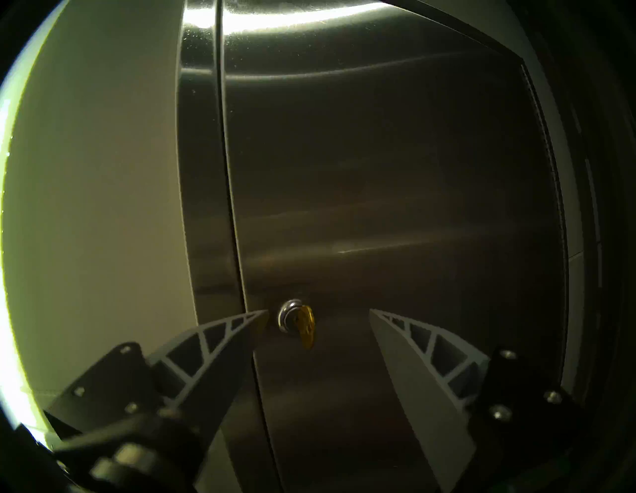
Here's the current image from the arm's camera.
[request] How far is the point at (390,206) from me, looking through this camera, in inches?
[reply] I'd estimate 6.4 inches.
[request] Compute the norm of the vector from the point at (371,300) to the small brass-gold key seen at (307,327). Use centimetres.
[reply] Straight line: 4.7 centimetres.
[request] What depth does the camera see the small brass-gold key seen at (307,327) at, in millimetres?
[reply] Estimated at 136 millimetres.
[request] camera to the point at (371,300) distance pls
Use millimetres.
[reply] Estimated at 156 millimetres.
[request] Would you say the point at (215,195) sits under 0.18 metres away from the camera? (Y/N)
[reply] Y
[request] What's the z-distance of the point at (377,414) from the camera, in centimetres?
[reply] Its depth is about 15.6 centimetres.
